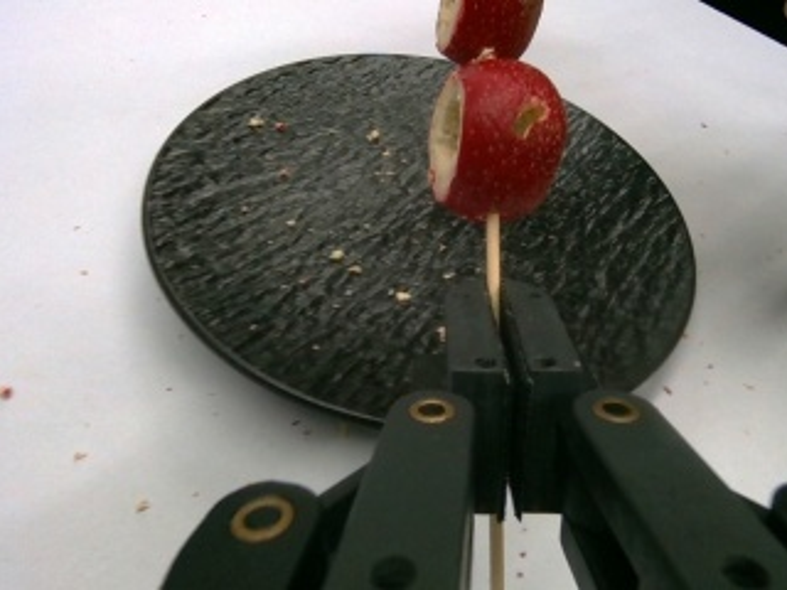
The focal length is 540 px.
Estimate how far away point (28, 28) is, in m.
0.276
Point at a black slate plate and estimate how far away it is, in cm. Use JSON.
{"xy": [269, 195], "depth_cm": 20.6}
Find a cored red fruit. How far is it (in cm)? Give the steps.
Position in the image: (500, 121)
Opposite edges: (496, 60), (496, 212)
Size in the image = 212 − 60 = 152 px
Physical size ≈ 2.7 cm
Distance = focal length × physical size / size in the image = 540 × 2.7 / 152 = 9.6 cm
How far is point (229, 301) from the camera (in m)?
0.164
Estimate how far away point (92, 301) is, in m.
0.178
